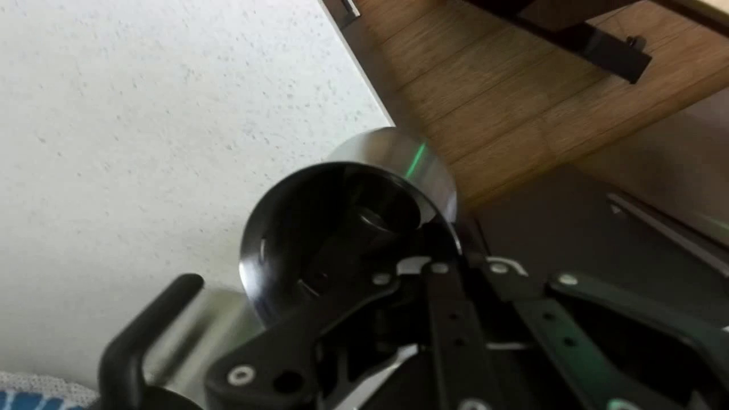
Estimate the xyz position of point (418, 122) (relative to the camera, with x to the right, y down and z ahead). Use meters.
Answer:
(0.154, -0.253, 1.248)

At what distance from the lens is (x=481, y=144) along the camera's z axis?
124.4 cm

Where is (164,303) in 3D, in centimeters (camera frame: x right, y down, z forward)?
(-16.2, 7.8, 33.6)

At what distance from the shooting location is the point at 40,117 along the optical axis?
419 millimetres

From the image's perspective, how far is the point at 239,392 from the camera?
8.0 cm

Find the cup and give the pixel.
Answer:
(393, 148)

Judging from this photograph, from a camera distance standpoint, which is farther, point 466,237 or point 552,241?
point 552,241

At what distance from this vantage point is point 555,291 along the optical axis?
0.117 metres

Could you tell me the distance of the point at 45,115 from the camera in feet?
1.368

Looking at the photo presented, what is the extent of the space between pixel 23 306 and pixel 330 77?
45.7cm

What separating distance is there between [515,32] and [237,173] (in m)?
1.015

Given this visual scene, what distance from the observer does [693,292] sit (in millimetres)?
476

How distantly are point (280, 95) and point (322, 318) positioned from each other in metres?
0.311

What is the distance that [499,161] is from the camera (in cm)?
125.0

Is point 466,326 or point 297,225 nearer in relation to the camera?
point 466,326

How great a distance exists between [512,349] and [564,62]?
1.248 m

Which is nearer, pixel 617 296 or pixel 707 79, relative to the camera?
pixel 617 296

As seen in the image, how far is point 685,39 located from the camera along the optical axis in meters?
1.091
